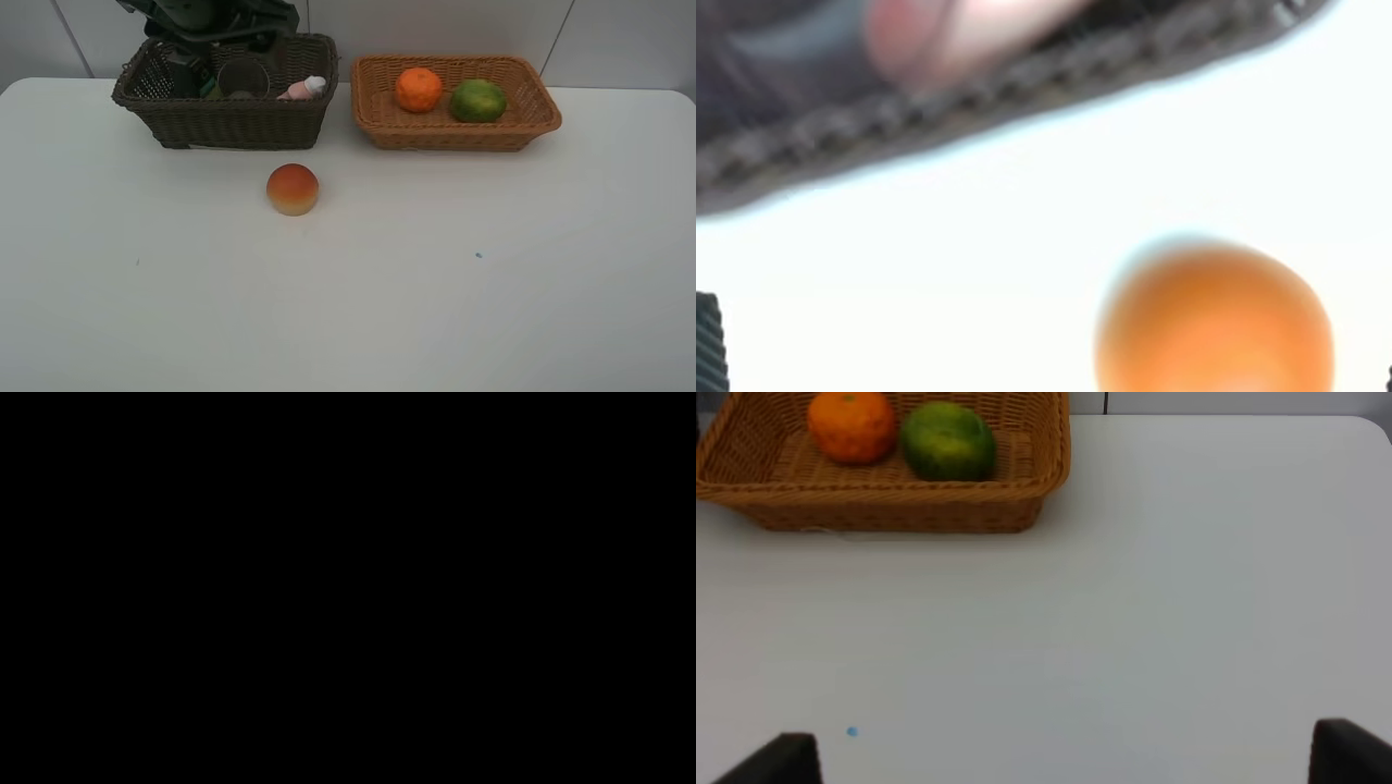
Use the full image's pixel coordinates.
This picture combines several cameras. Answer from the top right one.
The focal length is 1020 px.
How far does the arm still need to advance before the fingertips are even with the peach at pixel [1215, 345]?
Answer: 0.10 meters
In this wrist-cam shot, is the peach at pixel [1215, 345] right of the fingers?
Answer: yes
